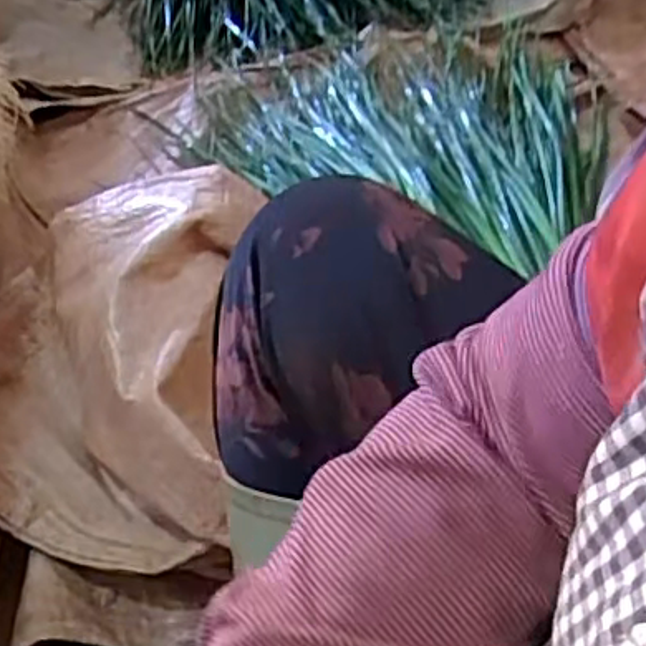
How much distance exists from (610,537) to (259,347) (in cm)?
25.3

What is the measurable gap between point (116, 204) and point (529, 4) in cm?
67.6

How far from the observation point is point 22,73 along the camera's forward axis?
99.6cm

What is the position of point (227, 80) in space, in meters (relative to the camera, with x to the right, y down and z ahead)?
(-0.107, -0.272, 1.051)

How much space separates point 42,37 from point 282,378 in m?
0.698

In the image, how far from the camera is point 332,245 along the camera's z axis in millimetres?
465

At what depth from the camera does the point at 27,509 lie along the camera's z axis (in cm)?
68.5

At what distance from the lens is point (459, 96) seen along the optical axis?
3.359 feet

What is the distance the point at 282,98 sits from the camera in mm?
1045

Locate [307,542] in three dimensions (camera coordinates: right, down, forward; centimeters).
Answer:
(-0.6, 7.9, 34.8)

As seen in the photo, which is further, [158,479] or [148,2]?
[148,2]

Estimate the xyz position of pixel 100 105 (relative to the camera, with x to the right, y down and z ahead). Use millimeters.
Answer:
(-248, -243, 1033)

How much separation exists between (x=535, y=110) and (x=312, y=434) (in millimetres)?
653

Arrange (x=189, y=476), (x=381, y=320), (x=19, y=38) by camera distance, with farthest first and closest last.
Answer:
1. (x=19, y=38)
2. (x=189, y=476)
3. (x=381, y=320)

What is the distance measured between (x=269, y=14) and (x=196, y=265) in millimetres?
504

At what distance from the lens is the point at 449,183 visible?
37.15 inches

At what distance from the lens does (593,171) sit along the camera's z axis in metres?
1.012

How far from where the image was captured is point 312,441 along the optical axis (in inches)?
18.29

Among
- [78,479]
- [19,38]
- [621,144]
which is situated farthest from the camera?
[621,144]

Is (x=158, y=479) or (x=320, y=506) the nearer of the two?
(x=320, y=506)

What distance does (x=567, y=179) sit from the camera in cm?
97.0

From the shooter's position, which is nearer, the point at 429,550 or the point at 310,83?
the point at 429,550

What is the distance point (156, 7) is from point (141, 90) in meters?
0.162
